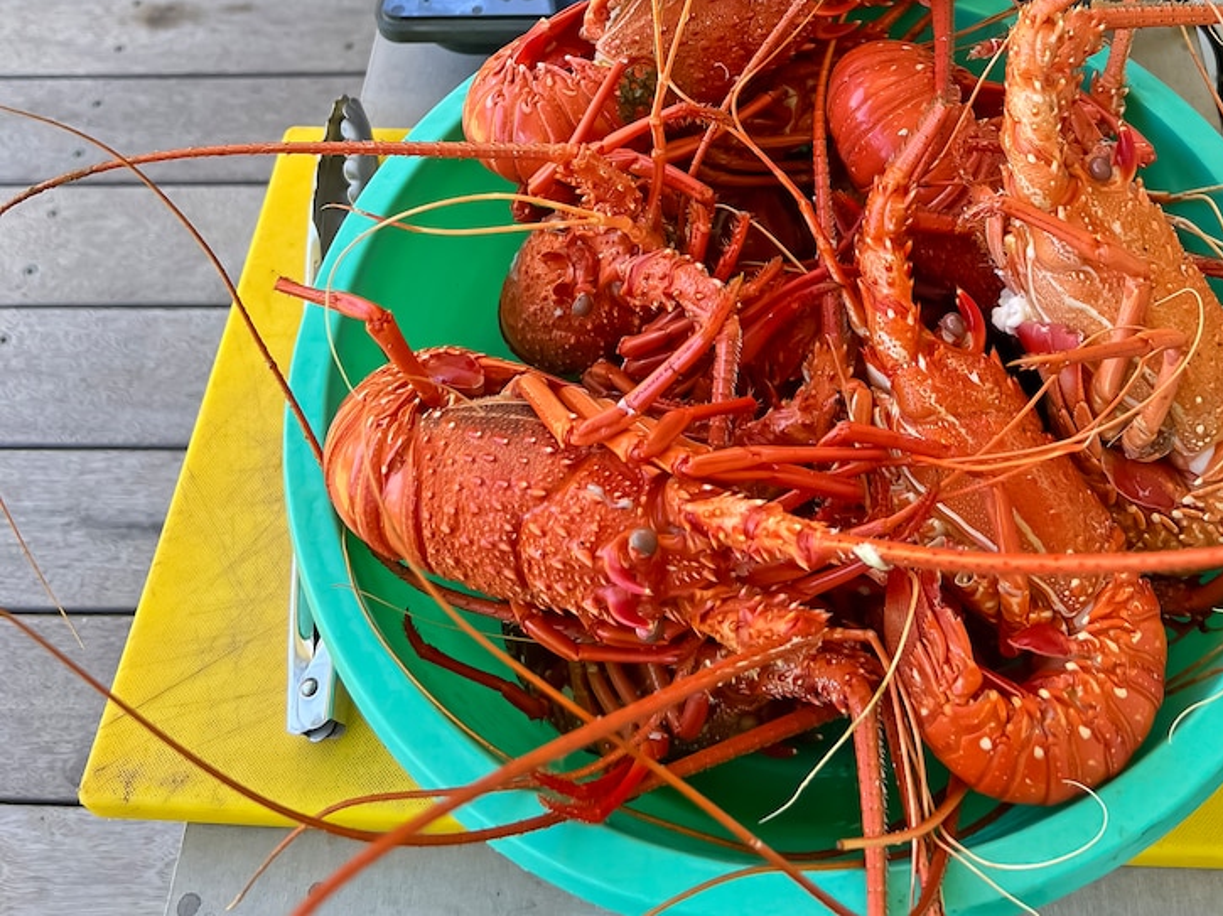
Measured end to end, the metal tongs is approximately 28.0 cm.
